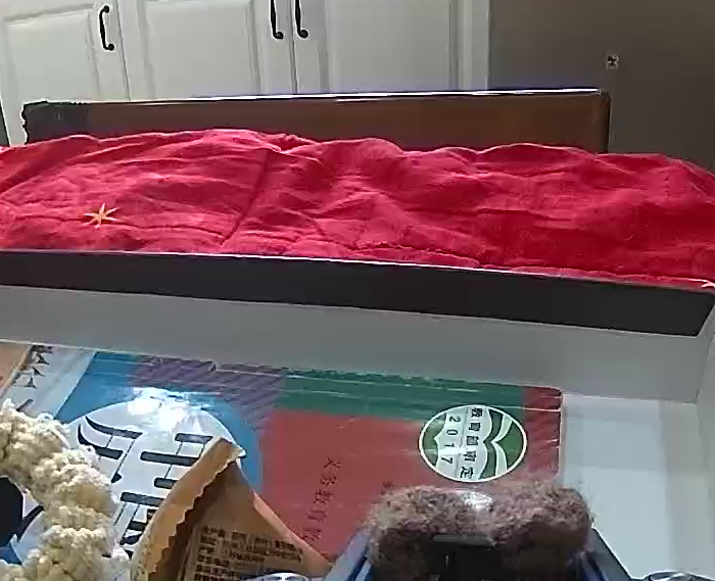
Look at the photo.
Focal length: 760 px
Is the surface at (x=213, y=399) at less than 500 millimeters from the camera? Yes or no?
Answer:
Yes.
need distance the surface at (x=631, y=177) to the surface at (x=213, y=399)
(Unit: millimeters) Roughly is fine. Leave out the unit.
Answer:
240
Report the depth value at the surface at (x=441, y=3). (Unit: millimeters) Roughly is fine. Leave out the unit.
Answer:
1497
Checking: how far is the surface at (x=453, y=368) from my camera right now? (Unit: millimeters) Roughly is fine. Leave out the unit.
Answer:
230
